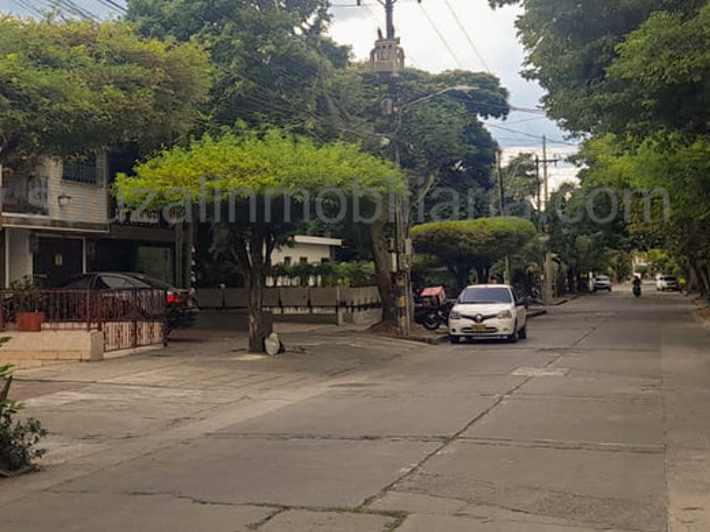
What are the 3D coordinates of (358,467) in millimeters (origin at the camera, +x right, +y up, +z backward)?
(21, -1837, -10721)

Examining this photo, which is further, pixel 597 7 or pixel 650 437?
pixel 597 7

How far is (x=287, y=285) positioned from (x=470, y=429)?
26027mm

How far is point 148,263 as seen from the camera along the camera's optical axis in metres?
37.7

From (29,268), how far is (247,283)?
275 inches

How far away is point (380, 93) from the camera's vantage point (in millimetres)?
41300

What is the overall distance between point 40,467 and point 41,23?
11518 millimetres

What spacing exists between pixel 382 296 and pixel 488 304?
3491 millimetres

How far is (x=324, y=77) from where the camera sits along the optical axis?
34.9 m

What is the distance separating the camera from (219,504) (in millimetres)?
9026

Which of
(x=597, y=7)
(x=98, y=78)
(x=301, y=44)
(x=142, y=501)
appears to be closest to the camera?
(x=142, y=501)

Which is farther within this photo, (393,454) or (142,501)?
(393,454)

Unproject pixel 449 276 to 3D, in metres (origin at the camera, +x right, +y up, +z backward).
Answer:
(4.31, -0.44, -53.57)

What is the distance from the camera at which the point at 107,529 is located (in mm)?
8120

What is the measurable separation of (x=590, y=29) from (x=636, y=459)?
23.4 feet

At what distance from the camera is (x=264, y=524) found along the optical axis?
826 centimetres

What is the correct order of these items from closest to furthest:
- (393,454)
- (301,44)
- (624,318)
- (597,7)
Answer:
(393,454), (597,7), (301,44), (624,318)

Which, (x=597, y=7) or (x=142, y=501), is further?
(x=597, y=7)

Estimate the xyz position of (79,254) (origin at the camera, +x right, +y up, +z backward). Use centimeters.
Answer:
(-803, 33, -3322)

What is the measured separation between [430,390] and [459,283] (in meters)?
34.3

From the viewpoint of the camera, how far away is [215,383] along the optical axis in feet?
63.3

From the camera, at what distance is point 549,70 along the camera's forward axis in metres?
17.1

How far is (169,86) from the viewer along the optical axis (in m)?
22.4
